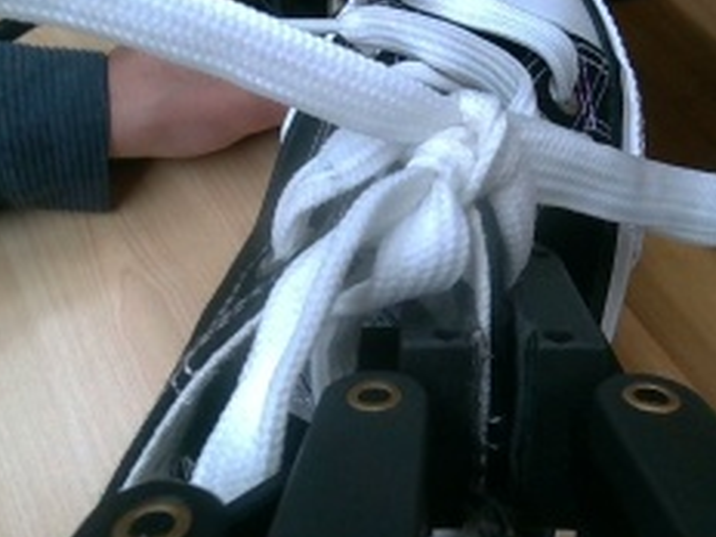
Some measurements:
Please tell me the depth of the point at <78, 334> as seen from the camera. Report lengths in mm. 321 mm
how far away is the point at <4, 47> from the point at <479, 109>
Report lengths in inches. 10.7 in
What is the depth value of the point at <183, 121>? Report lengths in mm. 305 mm
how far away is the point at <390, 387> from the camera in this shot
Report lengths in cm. 7.5 cm
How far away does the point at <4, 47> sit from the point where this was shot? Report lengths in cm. 29.7 cm
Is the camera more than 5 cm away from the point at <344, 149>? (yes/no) yes
